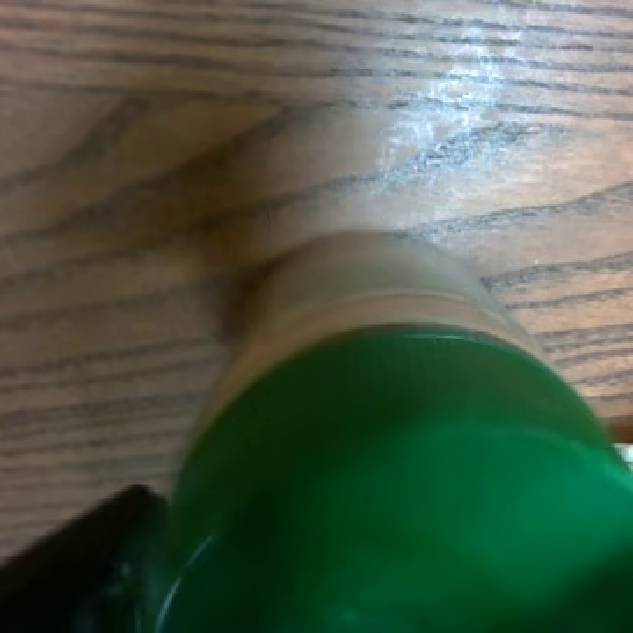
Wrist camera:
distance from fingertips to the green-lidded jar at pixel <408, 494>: 4 centimeters
